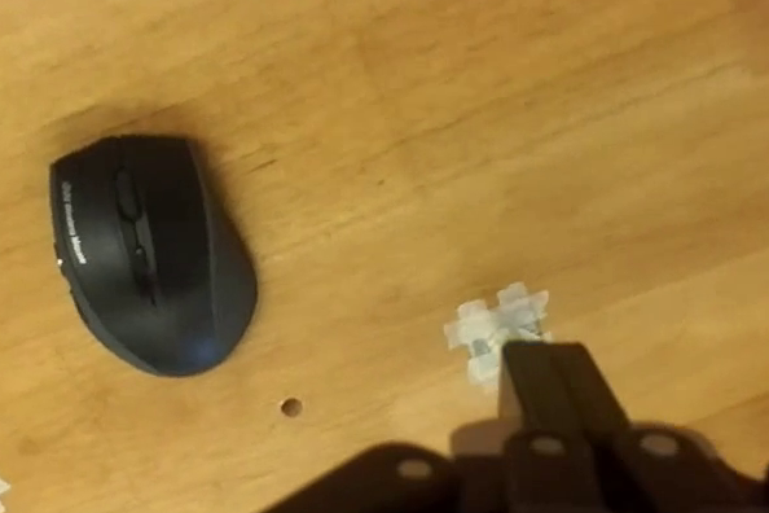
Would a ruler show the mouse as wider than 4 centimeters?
yes
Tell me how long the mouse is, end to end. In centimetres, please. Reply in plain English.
My estimate is 9.8 centimeters.
